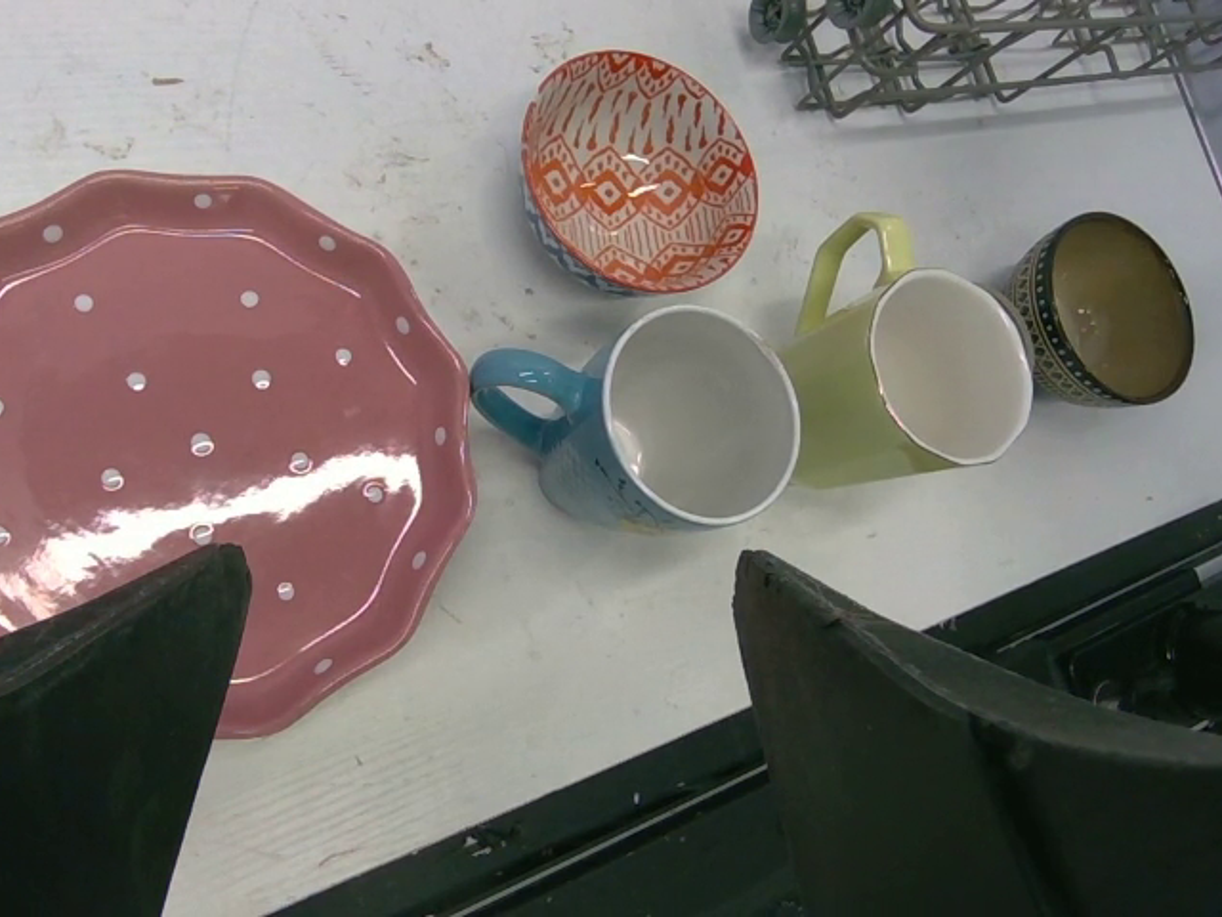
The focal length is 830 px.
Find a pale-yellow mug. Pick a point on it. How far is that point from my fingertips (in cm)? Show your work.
Where the fingertips would meet: pixel (488, 563), depth ≈ 14.9 cm
Pale-yellow mug: pixel (905, 363), depth ≈ 36.2 cm
Forward = object depth - fingertip depth = 36.2 - 14.9 = 21.3 cm
Right of the fingertips ≈ 17.6 cm
Down from the fingertips ≈ -6.3 cm
Straight-line distance = √(forward² + right² + down²) = √(21.3² + 17.6² + (-6.3)²) = 28.3 cm
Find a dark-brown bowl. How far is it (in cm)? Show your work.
Pixel: (1096, 291)
Opposite edges: (1073, 219), (1133, 404)
Size in the image = √((1133 - 1073)² + (404 - 219)²) = 194 px
True size ≈ 11.0 cm
Depth = focal length · true size / size in the image = 830 · 11.0 / 194 = 47.1 cm
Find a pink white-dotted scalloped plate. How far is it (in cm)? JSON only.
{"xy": [159, 381], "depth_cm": 28.9}
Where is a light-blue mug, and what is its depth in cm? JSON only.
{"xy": [665, 447], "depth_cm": 37.3}
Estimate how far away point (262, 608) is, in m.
0.284
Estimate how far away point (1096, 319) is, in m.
0.500
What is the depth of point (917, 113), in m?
0.515
